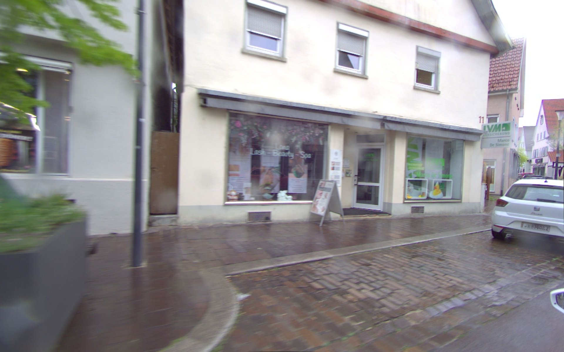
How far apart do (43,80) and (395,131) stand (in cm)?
869

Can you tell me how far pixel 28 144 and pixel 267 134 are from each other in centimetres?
485

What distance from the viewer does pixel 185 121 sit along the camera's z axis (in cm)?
647

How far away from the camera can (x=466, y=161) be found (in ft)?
34.4

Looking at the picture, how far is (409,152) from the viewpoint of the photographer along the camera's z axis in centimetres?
990

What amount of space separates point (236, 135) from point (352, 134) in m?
4.24

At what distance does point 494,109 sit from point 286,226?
18211 mm

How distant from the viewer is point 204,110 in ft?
21.8

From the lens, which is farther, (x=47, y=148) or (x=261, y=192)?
(x=261, y=192)

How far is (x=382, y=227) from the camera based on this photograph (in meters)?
9.32

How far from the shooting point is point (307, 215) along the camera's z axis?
7.88m

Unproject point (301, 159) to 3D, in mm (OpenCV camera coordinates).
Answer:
(514, -516, 8441)

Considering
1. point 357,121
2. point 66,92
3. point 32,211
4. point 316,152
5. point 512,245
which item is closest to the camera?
point 32,211

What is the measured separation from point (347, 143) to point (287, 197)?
3.46m

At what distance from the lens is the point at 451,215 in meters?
10.3

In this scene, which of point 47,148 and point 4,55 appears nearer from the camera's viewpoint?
point 4,55

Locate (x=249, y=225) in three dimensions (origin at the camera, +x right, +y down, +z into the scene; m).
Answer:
(-0.86, 1.11, 7.14)

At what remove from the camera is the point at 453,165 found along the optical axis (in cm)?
1057

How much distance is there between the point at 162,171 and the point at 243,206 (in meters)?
2.02

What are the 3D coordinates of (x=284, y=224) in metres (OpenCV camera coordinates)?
(0.01, 1.17, 7.58)

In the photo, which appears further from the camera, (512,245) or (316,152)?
(316,152)

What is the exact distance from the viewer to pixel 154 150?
649cm

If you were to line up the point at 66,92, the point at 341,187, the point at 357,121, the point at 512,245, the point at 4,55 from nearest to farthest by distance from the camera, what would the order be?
the point at 4,55, the point at 66,92, the point at 512,245, the point at 357,121, the point at 341,187
